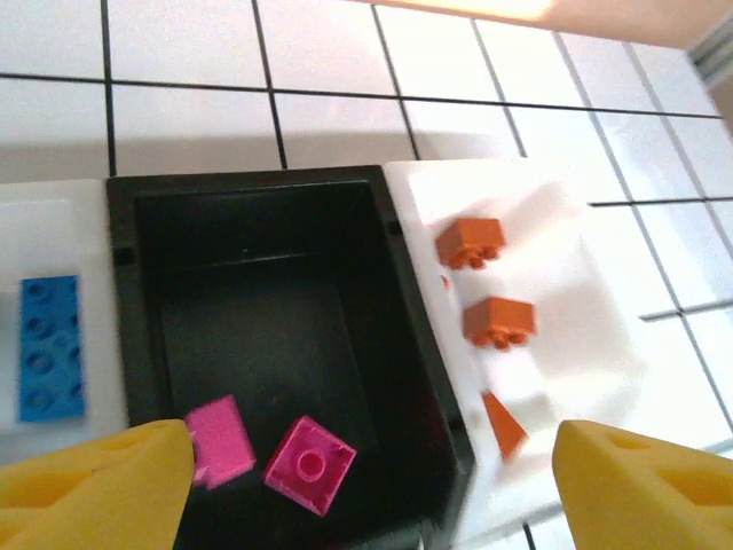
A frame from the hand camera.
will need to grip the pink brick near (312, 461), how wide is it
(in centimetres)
3.3 cm
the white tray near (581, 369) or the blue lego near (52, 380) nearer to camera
The nearer one is the blue lego.
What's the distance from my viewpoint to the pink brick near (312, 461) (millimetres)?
Close to 211 mm.
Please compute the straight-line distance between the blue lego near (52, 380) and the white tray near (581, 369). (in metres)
Just about 0.269 m.
